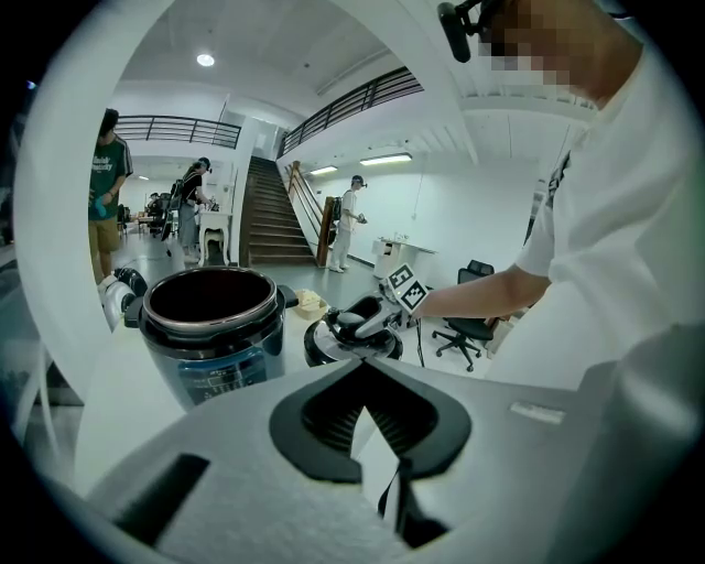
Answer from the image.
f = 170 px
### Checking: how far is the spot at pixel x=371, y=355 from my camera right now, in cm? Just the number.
34.1

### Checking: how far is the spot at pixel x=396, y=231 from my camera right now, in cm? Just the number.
331.7

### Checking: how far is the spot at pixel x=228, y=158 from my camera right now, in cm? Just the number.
357.7

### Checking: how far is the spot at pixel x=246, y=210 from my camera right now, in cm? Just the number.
190.2

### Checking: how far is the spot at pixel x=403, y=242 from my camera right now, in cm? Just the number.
318.9

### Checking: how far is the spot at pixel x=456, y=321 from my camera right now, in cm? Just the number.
170.4

